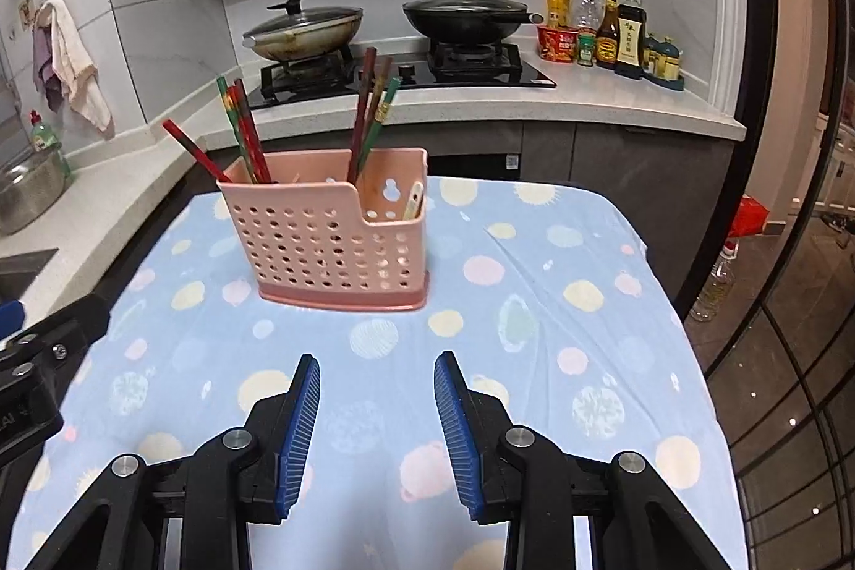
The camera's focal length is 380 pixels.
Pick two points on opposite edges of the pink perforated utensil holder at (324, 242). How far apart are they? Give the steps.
Physical size ≈ 15.8 cm
Edge pixels: (323, 150), (326, 308)
Apparent size = √((326 − 323)² + (308 − 150)²) = 158 px
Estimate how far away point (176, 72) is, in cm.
80.7
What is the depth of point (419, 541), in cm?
21.5
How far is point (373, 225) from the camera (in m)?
0.315
